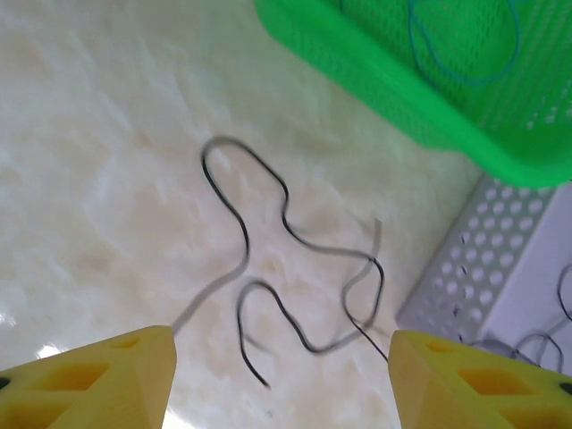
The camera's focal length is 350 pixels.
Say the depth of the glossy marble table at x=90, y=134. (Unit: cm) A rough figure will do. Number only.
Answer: 22
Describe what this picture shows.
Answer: A gripper with yellow fingers is above a shiny, marble-like surface with a dark cable lying in loops, beside a green basket and a grey container with holes, each holding a cable.
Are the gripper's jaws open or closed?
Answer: The jaws are open, with a gap between them.
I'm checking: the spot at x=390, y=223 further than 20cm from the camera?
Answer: yes
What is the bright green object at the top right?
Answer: A plastic basket
